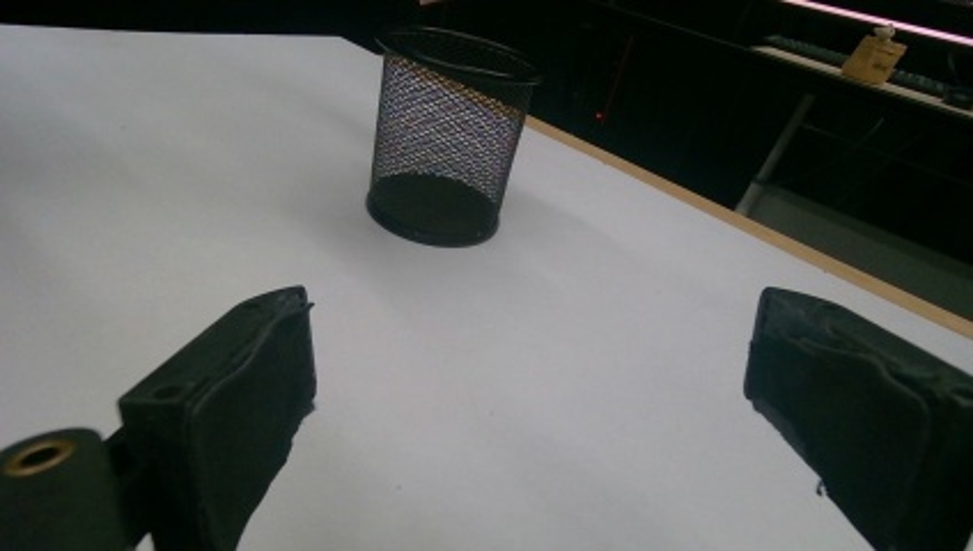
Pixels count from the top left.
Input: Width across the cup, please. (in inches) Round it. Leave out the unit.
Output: 3
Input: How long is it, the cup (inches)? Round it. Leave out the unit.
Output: 5
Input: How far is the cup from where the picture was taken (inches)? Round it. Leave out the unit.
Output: 10
